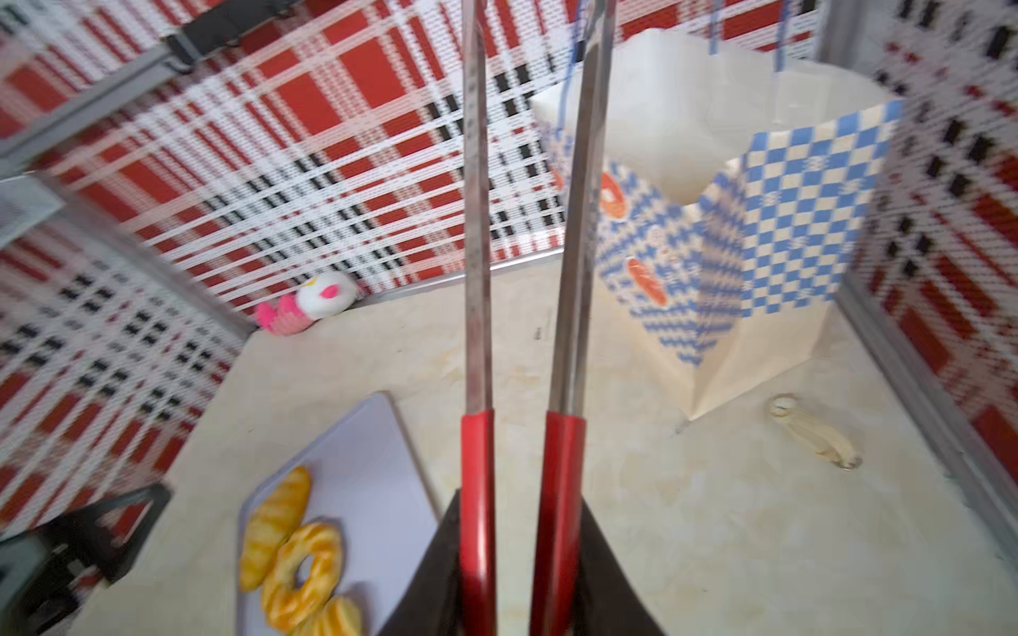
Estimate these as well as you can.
Input: Express the location of the yellow fake bread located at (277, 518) relative to the camera as a 3D vector in centimetres, with the axes being x right, y down, z forward.
Output: [-31.8, 25.9, 47.4]
